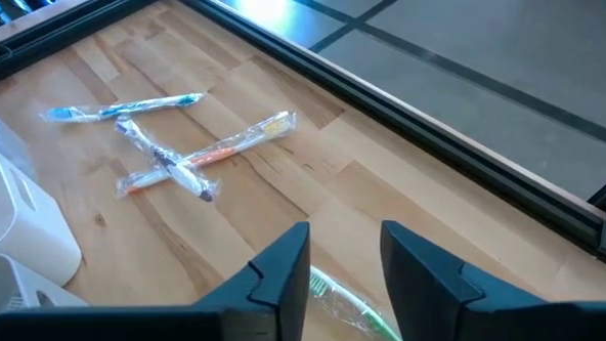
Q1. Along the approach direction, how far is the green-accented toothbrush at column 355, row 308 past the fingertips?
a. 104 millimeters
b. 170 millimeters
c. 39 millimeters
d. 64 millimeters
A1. a

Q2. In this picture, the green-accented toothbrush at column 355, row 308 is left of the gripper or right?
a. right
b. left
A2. a

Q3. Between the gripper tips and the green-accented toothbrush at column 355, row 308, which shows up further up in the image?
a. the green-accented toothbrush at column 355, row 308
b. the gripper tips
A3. b

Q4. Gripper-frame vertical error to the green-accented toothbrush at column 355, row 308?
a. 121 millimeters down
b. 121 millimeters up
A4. a

